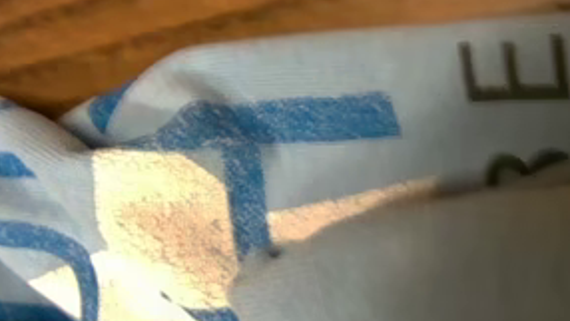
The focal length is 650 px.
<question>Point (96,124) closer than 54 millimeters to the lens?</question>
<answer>nope</answer>
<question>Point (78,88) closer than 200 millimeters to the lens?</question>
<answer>yep</answer>
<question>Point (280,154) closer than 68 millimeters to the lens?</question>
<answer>nope</answer>
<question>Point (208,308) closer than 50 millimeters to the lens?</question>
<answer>nope</answer>
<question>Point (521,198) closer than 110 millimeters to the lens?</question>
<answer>yep</answer>
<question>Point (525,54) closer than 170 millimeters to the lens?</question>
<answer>yep</answer>
